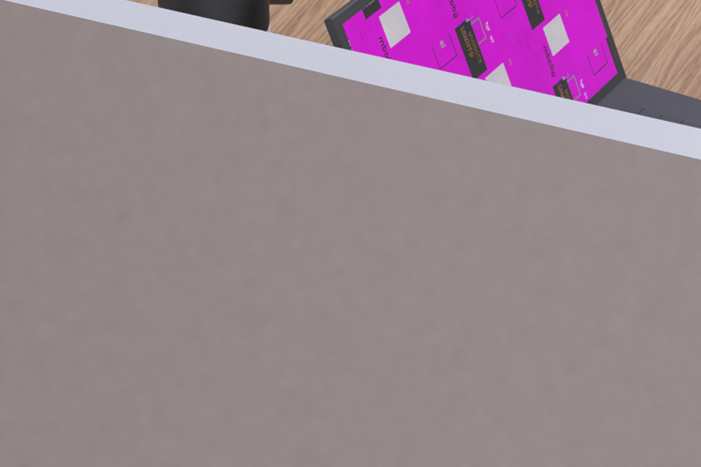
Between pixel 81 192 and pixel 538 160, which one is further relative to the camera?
pixel 81 192

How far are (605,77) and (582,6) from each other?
0.068 meters

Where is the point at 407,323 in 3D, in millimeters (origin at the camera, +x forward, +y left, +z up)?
(871, -23, -36)

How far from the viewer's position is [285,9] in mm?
2087

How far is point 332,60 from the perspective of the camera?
83.2cm

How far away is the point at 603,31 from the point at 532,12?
10.8 cm

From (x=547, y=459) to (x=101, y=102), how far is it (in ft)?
0.752

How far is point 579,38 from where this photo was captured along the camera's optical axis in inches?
74.74

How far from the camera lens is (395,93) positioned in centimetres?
81.4

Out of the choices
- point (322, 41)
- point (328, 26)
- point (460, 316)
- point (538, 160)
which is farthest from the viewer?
point (322, 41)

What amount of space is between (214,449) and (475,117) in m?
0.230

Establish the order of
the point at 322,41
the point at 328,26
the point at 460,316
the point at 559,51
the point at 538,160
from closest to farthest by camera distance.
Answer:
the point at 538,160 → the point at 460,316 → the point at 328,26 → the point at 559,51 → the point at 322,41

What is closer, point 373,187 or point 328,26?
point 373,187

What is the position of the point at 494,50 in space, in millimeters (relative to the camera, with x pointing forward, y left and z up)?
(1800, -118, 150)

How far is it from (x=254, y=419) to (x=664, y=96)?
3.467 ft

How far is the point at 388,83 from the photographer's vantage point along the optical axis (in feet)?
2.682

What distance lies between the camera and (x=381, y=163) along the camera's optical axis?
834mm

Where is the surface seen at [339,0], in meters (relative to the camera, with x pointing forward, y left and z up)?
(2.102, 0.011, 0.224)

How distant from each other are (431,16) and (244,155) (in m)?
0.892

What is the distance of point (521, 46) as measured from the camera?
1.829m

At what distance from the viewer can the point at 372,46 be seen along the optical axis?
1676 millimetres

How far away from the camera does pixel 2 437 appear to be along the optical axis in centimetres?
101.4

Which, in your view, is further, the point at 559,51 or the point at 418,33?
the point at 559,51
